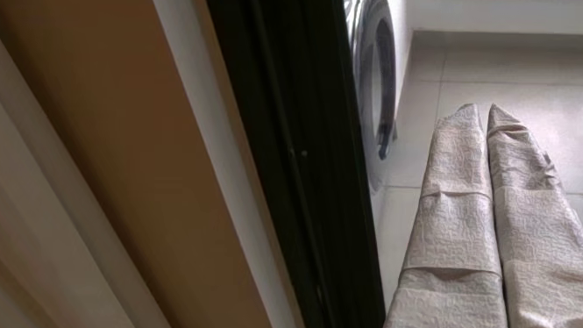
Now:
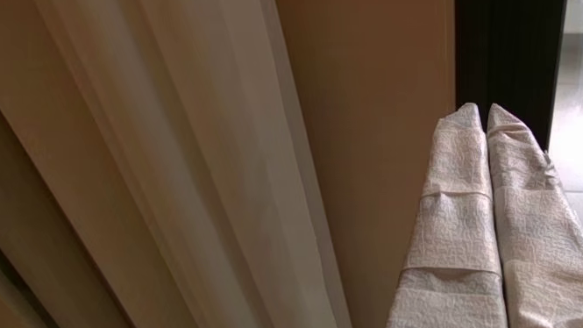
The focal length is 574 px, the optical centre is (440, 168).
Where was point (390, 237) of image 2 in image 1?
[159, 224]
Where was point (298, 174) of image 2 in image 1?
[17, 160]
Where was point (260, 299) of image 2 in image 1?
out of view
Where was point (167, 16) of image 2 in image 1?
out of view
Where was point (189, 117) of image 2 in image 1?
out of view
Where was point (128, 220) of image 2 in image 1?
out of view
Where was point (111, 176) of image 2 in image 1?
out of view
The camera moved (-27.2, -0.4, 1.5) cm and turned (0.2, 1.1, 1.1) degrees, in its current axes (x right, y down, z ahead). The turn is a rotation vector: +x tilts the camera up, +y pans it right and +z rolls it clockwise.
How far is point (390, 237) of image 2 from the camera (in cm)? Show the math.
In image 1: (159, 224)
Lens distortion: small
With the camera's turn undone = (159, 224) rotated by (-0.2, -1.1, -1.1) degrees = (146, 232)
Parallax in x = 146 - 390 = -244 px
Pixels from centre = 146 - 440 = -294 px
Depth = (focal length * move right - pixels from centre * move ahead) / parallax = (574 * (-27.2) - (-294) * 1.5) / (-244) = (-15612.8 - (-441)) / (-244) = -15171.8 / (-244) = 62.2 cm
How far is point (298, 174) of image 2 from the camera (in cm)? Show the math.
In image 1: (17, 160)
Lens distortion: too large to triangulate
Estimated depth: about 48.6 cm
